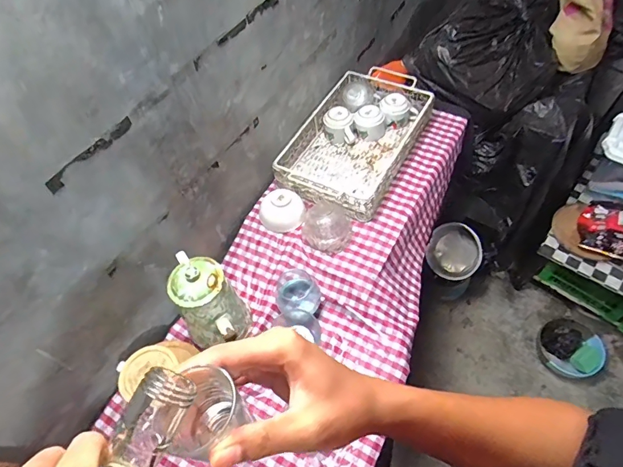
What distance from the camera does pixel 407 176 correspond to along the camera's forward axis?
3.281ft

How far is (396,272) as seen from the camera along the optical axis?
0.906 meters

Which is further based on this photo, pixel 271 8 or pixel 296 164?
pixel 296 164

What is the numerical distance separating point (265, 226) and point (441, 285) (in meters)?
0.948

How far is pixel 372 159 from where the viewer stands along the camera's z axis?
41.31 inches

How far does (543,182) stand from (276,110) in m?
0.785

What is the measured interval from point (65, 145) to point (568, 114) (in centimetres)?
119.1

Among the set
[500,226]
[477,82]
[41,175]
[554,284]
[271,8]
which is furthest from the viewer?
[554,284]

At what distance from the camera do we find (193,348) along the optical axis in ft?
2.600

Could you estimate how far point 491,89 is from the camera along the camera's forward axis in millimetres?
1065

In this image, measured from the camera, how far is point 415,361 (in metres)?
1.485

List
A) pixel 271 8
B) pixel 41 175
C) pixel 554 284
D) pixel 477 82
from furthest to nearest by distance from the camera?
pixel 554 284 → pixel 477 82 → pixel 271 8 → pixel 41 175

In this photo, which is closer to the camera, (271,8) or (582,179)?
(271,8)

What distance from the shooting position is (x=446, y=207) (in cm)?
147.7

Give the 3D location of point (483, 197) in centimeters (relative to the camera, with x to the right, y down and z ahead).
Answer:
(56.8, -12.0, 133.2)

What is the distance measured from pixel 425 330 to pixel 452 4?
1.118 m

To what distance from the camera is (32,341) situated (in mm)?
592

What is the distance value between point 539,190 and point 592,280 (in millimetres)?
375

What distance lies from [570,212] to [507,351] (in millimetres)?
568

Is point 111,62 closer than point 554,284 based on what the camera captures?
Yes

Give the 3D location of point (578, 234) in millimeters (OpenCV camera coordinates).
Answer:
(847, 5, 1278)

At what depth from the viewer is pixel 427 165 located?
1029 millimetres

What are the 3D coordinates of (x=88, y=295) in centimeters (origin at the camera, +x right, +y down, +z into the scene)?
(-36.3, 10.1, 65.5)
